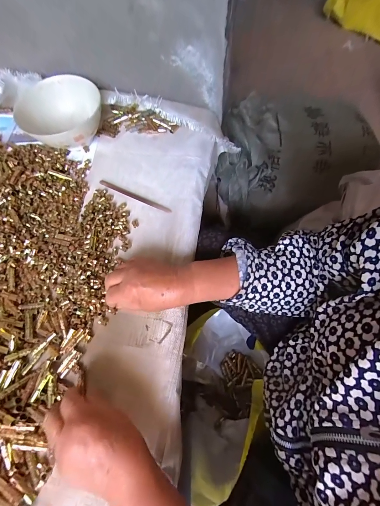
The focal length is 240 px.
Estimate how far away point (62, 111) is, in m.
0.407
